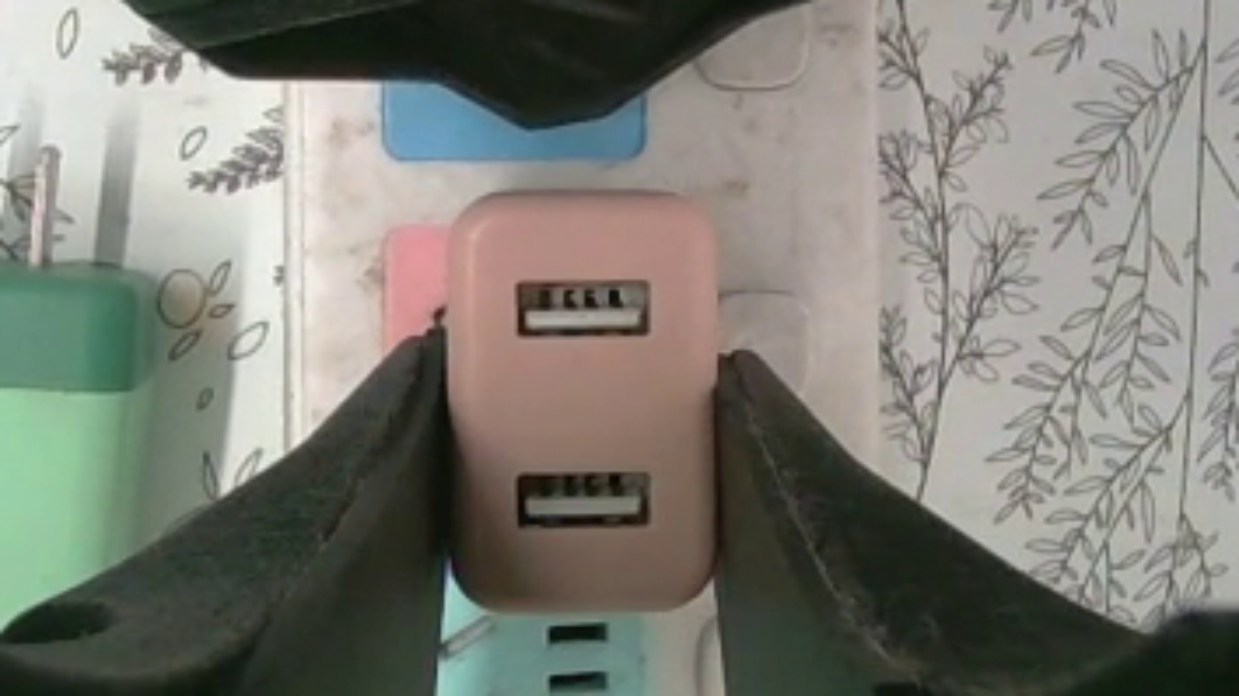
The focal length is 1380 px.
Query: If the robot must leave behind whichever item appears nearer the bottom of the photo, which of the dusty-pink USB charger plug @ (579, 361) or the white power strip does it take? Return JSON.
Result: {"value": "the white power strip"}
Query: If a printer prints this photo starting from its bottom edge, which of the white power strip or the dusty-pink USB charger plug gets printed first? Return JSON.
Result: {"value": "the dusty-pink USB charger plug"}
